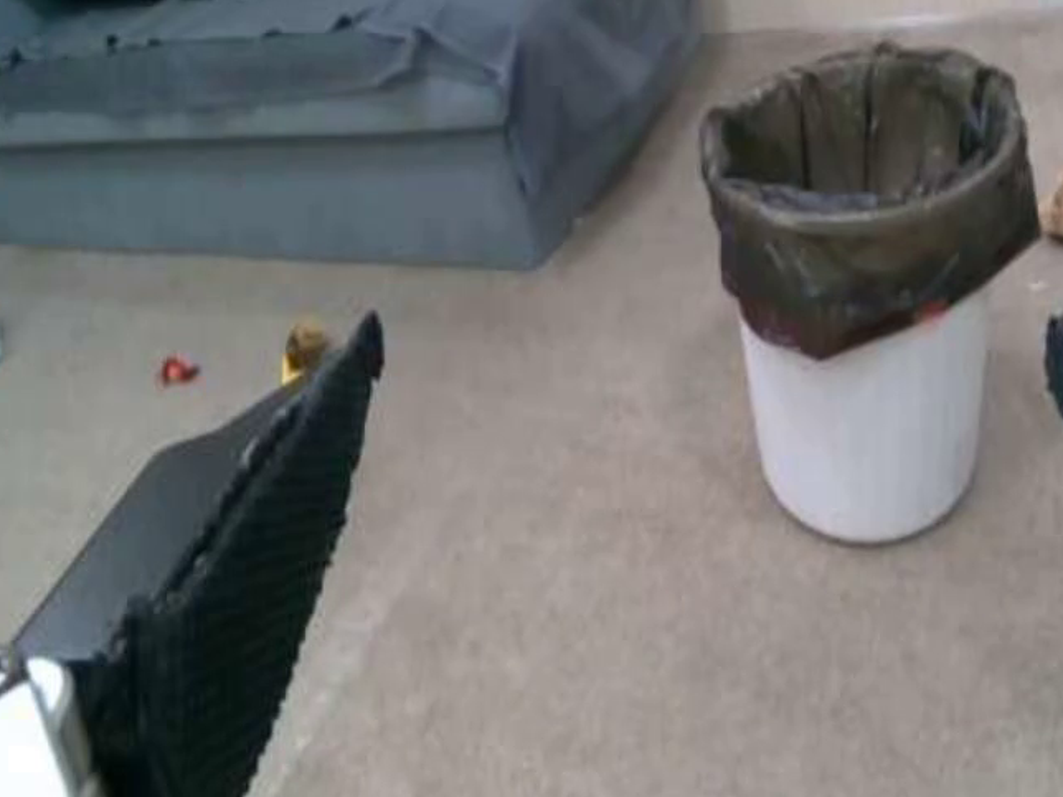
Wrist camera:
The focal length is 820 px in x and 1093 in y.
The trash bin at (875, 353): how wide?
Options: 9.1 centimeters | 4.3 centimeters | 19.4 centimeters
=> 19.4 centimeters
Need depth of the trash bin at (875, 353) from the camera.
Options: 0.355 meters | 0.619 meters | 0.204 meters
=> 0.619 meters
